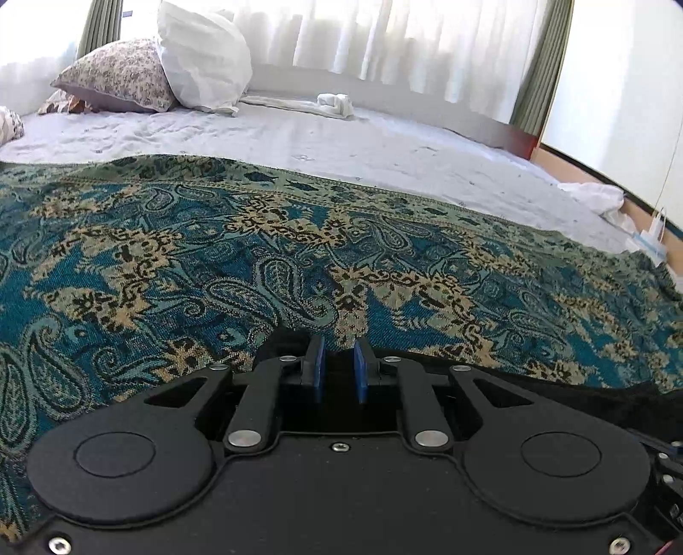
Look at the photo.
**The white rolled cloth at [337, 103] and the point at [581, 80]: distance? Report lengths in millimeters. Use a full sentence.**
As the crow flies, the white rolled cloth at [337, 103] to the point at [581, 80] is 1174 millimeters.

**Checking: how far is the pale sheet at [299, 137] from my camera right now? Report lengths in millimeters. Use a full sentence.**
The scene depth at the pale sheet at [299, 137] is 602 millimeters.

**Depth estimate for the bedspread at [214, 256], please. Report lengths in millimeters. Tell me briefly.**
The bedspread at [214, 256] sits 219 millimeters from the camera.

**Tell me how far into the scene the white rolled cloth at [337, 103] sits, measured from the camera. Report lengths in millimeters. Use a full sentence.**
The z-distance from the camera to the white rolled cloth at [337, 103] is 944 millimeters.

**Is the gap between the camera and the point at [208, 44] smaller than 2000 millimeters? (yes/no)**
Yes

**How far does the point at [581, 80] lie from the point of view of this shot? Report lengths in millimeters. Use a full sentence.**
The estimated depth of the point at [581, 80] from the camera is 952 millimeters.

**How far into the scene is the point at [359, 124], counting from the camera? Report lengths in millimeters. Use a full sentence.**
The camera sees the point at [359, 124] at a depth of 905 millimeters.

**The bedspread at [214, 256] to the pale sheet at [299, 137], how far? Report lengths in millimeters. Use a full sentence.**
Between the bedspread at [214, 256] and the pale sheet at [299, 137], the distance is 460 millimeters.

